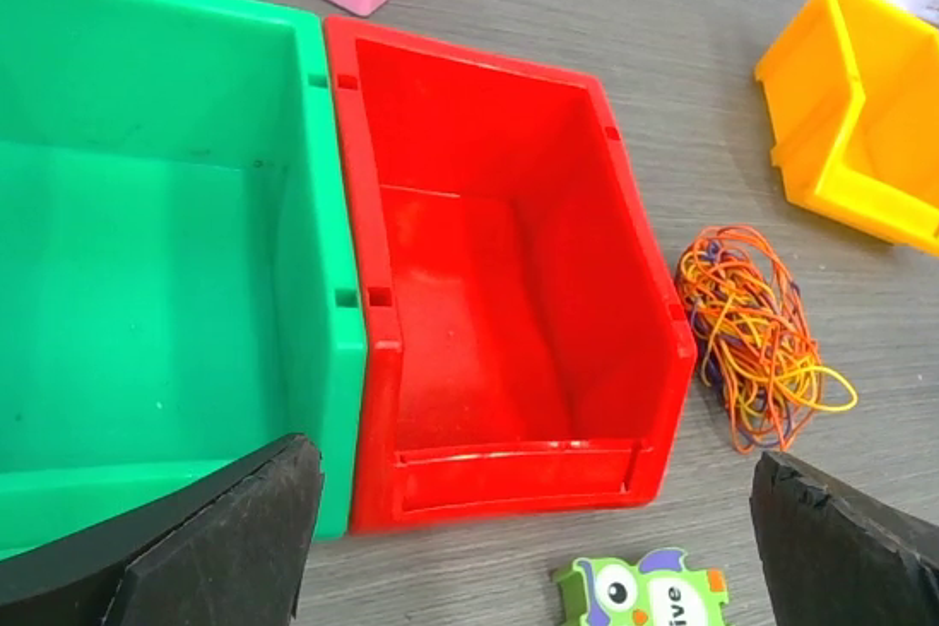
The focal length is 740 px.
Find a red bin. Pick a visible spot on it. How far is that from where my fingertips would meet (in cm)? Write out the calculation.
Where the fingertips would meet: at (531, 466), depth: about 14.9 cm
Red bin: at (529, 356), depth: about 33.3 cm
Forward = object depth - fingertip depth = 33.3 - 14.9 = 18.4 cm
Right of the fingertips: about -0.5 cm
Down from the fingertips: about -2.7 cm
Total distance = sqrt(forward^2 + right^2 + down^2) = sqrt(18.4^2 + (-0.5)^2 + (-2.7)^2) = 18.6 cm
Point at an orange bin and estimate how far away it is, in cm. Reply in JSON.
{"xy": [881, 158], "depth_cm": 55.6}
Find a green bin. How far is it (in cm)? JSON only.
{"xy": [91, 300], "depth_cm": 25.9}
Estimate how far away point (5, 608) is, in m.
0.065
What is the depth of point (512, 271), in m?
0.353
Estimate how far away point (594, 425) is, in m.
0.313
